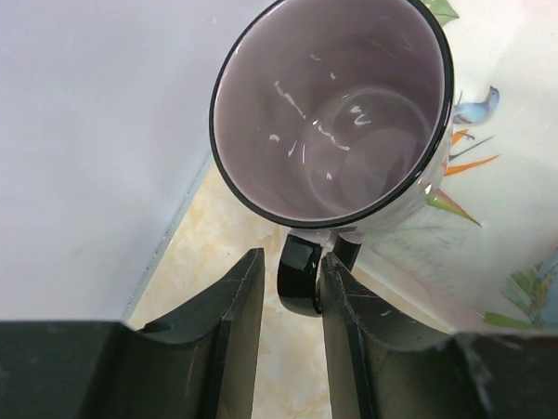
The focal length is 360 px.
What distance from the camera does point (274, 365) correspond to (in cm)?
21.6

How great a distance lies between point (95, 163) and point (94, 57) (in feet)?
0.176

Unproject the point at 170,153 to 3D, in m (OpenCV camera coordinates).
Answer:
(-0.068, -0.035, 0.230)

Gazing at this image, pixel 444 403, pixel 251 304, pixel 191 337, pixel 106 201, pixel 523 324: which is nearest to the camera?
pixel 444 403

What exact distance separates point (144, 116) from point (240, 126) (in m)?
0.085

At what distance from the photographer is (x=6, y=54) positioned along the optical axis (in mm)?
140

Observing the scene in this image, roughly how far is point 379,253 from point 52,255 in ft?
0.587

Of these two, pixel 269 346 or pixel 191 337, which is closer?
pixel 191 337

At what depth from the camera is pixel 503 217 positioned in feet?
0.564

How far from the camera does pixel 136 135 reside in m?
0.204

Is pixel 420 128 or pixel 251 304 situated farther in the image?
pixel 420 128

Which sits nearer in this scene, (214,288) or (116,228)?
(214,288)

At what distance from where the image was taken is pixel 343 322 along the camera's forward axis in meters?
0.077

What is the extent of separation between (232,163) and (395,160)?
0.084 m

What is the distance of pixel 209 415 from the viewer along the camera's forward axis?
65mm

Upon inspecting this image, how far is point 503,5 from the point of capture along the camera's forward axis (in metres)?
0.183

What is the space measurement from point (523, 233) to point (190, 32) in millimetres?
198

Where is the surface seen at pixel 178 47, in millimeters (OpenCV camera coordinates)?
(-54, -87, 197)

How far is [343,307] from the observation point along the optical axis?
0.087 meters

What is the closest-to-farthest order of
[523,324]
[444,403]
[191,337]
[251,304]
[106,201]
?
[444,403] → [191,337] → [251,304] → [523,324] → [106,201]

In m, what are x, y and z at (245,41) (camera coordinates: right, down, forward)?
(-0.012, -0.062, 0.135)

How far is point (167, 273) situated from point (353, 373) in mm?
216

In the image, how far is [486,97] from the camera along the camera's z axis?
181 millimetres
